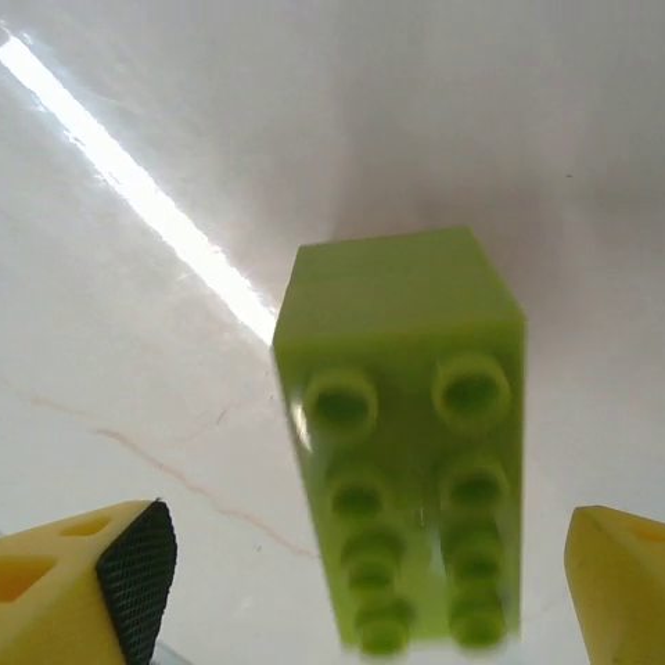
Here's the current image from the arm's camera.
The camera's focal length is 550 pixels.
Prompt: how should the end effector move to reach the lime green lego brick at pixel (398,338), relative to itself
In cm, please.
Response: 0.3 right; 4.1 up; 0.8 back

